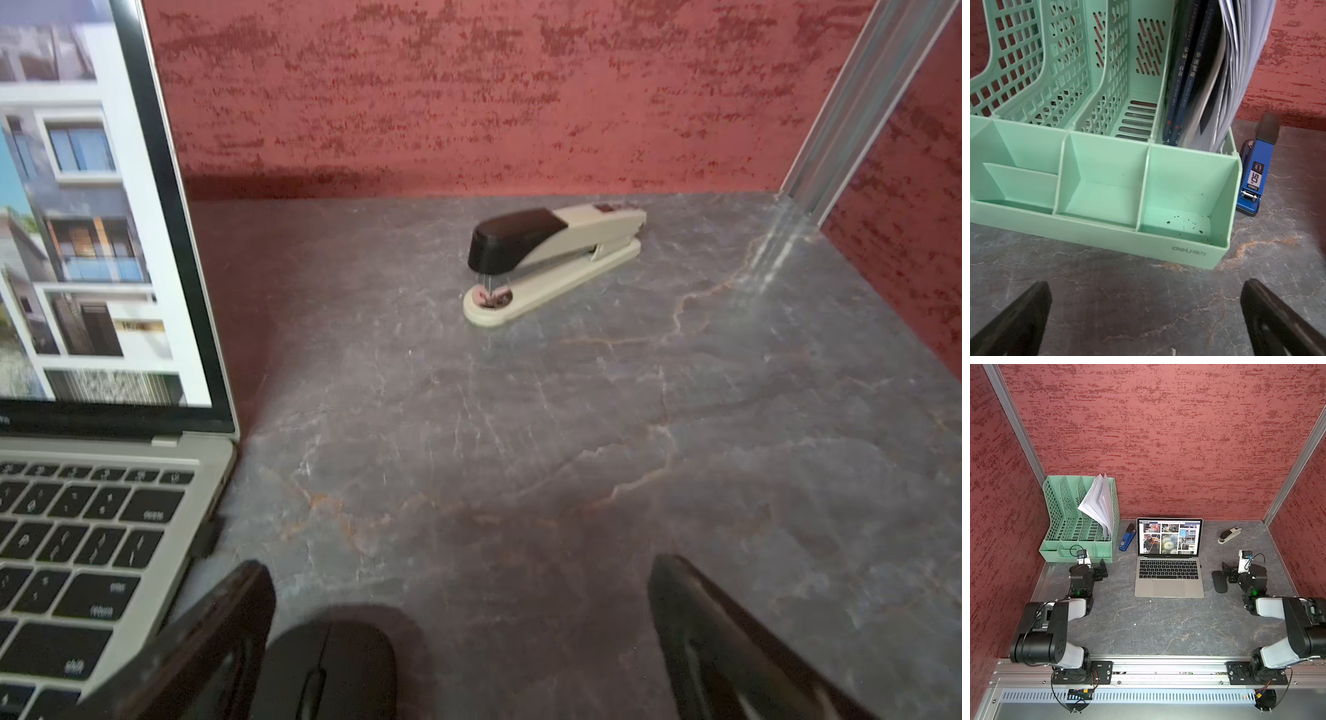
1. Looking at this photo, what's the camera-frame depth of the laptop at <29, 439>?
Around 22.7 cm.
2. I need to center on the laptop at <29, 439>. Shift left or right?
Going by the photo, left.
